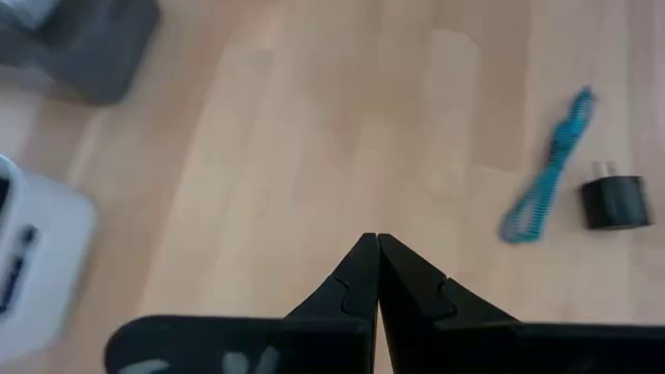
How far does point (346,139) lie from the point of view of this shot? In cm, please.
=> About 28.3 cm.
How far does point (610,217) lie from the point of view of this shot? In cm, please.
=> About 24.7 cm.
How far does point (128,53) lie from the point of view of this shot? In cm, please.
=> About 28.3 cm.
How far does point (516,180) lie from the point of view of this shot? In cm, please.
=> About 27.1 cm.
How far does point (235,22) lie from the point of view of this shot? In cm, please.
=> About 32.1 cm.
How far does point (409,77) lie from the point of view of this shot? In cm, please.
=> About 30.6 cm.
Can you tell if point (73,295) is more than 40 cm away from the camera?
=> No.
